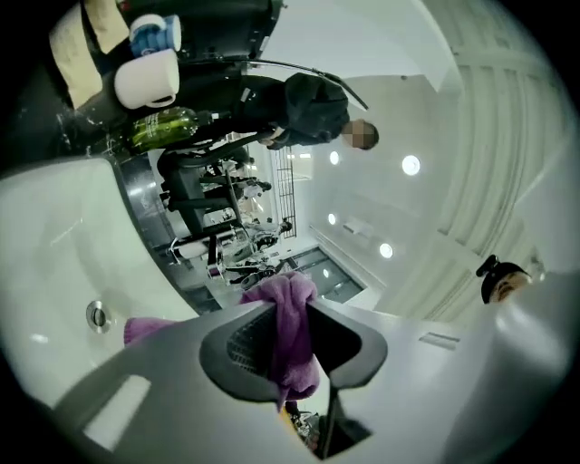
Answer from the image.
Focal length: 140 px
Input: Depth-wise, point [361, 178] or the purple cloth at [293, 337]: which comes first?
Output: The purple cloth at [293, 337]
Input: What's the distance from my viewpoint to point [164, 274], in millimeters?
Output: 217 millimeters
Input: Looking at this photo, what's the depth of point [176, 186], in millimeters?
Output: 604 millimeters
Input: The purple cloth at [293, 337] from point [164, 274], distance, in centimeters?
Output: 29.3 centimeters
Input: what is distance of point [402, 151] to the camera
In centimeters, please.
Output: 316.0 centimeters
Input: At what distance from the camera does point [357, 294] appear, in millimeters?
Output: 4381 millimeters
